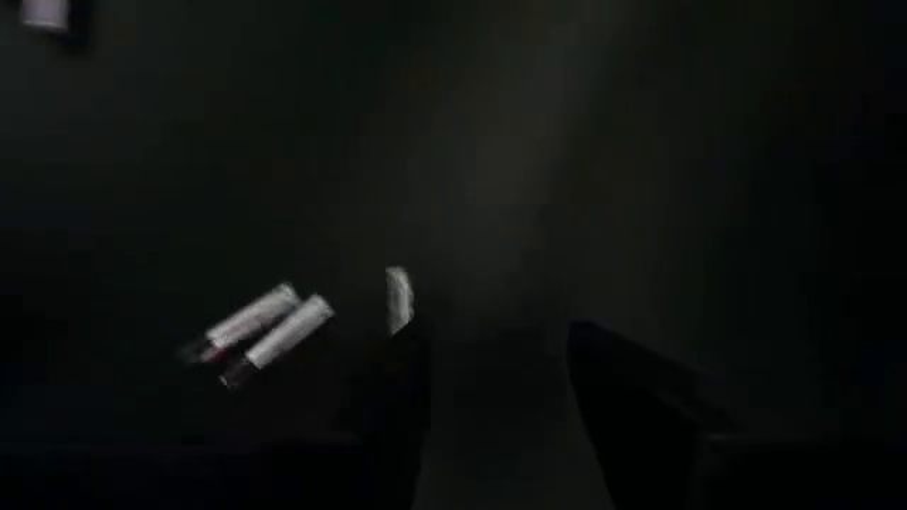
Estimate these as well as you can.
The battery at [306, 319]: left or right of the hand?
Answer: The battery at [306, 319]? left.
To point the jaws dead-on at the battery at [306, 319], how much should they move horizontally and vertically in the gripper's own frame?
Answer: Go 6.6 cm left and 2.4 cm down.
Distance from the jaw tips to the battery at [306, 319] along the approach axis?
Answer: Roughly 5.5 cm ahead of the tips.
